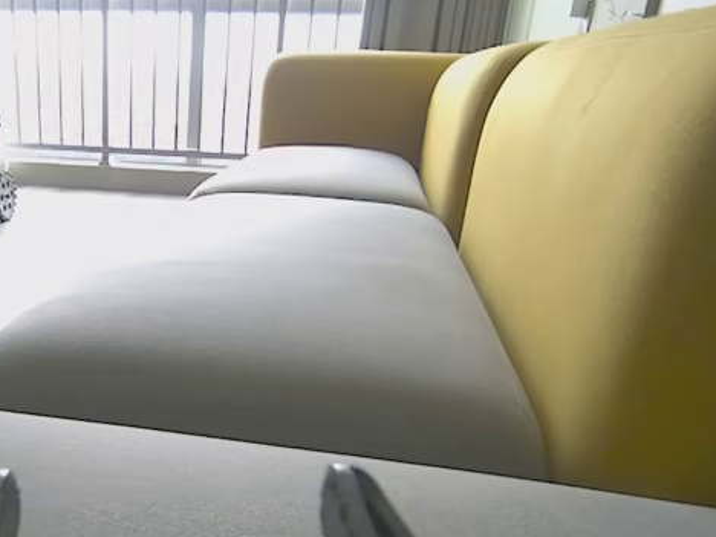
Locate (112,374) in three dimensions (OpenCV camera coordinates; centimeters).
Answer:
(-21.4, 9.3, 64.8)

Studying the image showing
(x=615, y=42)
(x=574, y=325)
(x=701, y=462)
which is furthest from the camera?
(x=615, y=42)

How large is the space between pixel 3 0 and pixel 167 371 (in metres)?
3.571

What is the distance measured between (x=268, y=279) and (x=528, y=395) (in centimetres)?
31.8

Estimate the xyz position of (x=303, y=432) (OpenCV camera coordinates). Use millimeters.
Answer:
(-43, 137, 637)

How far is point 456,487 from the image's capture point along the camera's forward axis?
0.451m

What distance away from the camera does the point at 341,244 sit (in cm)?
113.9

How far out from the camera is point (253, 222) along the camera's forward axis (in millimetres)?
1258

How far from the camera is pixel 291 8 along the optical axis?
361.9 centimetres

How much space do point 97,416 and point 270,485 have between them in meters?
0.282

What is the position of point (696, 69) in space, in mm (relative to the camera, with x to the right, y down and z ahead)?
(218, -129, 590)

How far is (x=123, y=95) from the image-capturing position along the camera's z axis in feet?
12.112

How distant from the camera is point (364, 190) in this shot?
175.4cm

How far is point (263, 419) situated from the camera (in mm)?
639

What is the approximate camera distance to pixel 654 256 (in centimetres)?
57.4

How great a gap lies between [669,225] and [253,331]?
352 millimetres

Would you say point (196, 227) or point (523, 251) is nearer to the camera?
point (523, 251)

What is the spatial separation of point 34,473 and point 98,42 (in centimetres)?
361.2

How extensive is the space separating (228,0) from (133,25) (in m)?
0.461

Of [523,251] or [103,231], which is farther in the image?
[103,231]

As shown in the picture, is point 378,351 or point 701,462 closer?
point 701,462

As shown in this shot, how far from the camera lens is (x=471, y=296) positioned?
99.3 cm

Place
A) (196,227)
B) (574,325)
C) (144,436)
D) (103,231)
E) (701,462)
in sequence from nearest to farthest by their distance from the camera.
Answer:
(144,436), (701,462), (574,325), (196,227), (103,231)
